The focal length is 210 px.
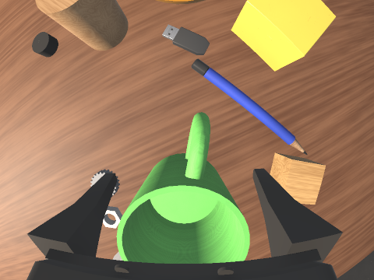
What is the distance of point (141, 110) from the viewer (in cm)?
19.1

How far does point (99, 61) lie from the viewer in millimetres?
186

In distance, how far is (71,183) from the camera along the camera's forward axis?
19.7 cm

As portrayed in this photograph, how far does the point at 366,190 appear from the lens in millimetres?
202

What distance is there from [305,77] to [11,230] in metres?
0.405

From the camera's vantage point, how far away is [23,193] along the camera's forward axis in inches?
7.83

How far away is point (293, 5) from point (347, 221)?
25.3cm

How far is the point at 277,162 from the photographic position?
0.612 ft

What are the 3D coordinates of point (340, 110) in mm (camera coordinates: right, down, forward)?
(167, -33, 192)

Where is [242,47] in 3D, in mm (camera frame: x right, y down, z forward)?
(52, -88, 185)

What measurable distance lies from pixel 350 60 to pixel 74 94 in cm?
30.4

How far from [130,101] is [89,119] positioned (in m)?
0.044

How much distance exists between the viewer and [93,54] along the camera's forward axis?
0.185 meters

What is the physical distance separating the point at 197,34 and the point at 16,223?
0.309m

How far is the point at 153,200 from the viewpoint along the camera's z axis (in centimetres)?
19.5

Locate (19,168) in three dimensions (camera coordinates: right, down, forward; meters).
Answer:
(-0.197, 0.033, 0.196)

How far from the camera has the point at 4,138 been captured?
0.192 metres
